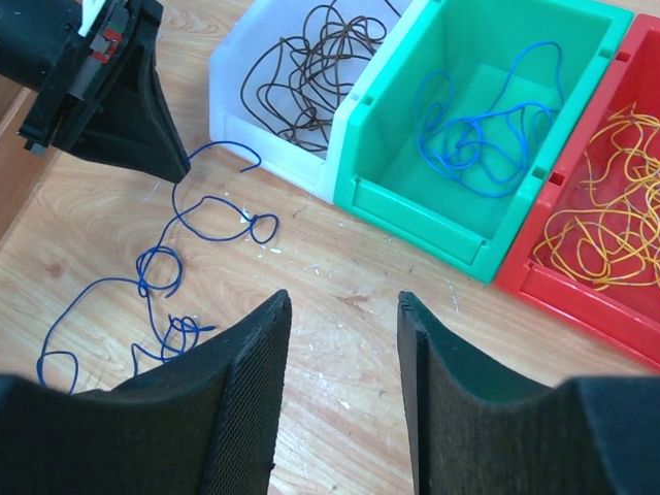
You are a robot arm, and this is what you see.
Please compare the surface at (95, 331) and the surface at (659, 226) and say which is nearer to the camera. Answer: The surface at (659, 226)
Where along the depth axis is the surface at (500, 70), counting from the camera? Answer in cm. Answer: About 34 cm
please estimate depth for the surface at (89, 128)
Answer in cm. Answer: About 29 cm
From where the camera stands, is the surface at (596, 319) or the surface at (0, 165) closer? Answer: The surface at (596, 319)
